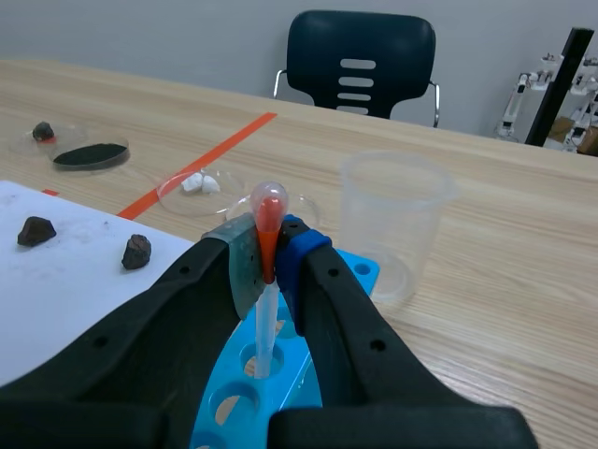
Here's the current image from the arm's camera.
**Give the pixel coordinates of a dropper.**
[269, 201]

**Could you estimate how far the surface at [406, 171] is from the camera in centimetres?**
It's 28 centimeters away.

